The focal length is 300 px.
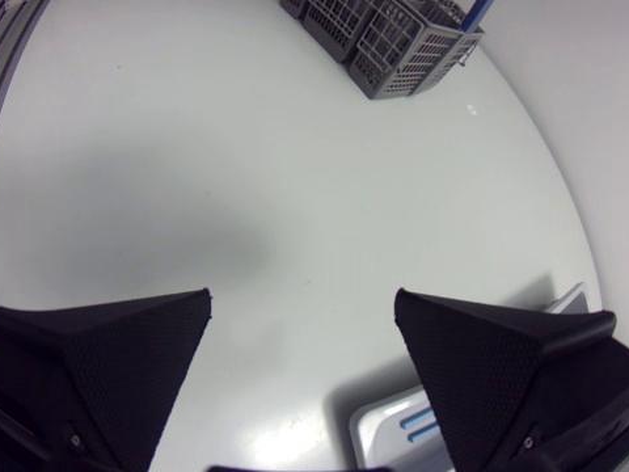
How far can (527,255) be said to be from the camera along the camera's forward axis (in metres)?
0.321

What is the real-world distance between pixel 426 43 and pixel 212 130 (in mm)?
210

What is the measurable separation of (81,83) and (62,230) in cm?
15.5

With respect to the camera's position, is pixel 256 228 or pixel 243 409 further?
pixel 256 228

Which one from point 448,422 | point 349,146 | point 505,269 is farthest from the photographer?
point 505,269

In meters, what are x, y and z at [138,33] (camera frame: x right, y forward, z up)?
(-0.199, 0.234, 0.227)

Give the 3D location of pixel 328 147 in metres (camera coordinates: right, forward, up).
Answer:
(0.013, 0.261, 0.080)

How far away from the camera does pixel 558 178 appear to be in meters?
0.447

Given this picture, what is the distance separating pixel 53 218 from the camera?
160 millimetres

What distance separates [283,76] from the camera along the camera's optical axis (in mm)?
273

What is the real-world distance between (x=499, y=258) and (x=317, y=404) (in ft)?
0.833

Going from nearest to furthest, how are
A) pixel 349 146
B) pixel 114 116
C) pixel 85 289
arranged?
pixel 85 289, pixel 114 116, pixel 349 146

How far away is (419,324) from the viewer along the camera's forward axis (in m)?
0.095

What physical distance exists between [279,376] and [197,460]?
0.088m

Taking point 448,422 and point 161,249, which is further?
point 161,249

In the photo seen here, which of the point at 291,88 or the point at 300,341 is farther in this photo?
the point at 291,88

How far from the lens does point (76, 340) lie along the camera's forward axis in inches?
1.70

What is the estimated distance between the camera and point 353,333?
214 mm

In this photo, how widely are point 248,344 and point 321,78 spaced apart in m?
0.269

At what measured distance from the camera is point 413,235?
0.261m

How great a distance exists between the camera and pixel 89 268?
0.163 metres

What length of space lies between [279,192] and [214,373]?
14.2 cm

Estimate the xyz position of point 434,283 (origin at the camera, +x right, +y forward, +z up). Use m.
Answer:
(0.108, 0.253, -0.044)
